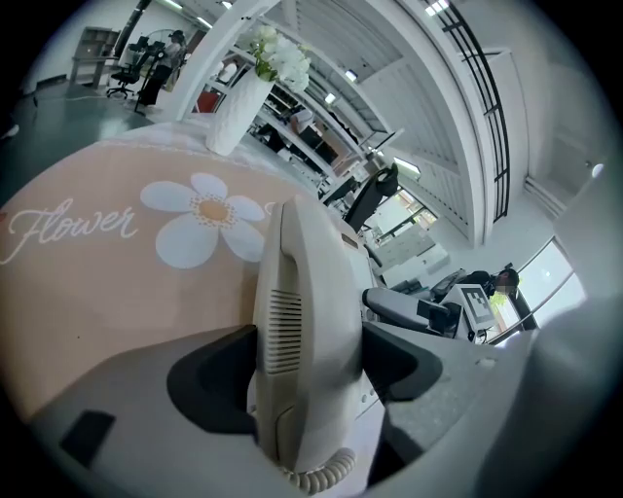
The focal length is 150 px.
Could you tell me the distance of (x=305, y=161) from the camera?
7.018ft

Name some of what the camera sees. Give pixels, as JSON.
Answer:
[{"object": "coiled cord", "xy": [316, 477]}, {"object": "handset", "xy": [304, 292]}]

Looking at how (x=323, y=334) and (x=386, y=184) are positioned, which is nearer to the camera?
(x=323, y=334)

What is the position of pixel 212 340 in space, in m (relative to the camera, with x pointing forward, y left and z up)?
(0.065, 0.054, -0.050)

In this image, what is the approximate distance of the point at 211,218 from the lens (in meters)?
0.16

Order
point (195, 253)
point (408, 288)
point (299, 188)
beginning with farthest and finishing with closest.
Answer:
point (408, 288), point (299, 188), point (195, 253)

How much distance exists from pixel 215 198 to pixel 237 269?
11.4cm

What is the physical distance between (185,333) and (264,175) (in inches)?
13.76

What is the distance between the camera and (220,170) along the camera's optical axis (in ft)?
0.74

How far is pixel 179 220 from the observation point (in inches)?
5.09

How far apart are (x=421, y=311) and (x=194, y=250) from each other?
0.25 meters

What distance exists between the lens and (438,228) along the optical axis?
10.189 ft

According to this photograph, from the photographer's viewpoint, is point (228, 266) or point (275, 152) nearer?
point (228, 266)

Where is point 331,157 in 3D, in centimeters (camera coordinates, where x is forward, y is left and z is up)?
(209.6, -33.4, 148.4)

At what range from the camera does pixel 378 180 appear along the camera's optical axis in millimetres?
717

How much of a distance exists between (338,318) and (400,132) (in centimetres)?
197.9

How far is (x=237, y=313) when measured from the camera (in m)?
0.12

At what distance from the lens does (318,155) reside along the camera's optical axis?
1.85 metres
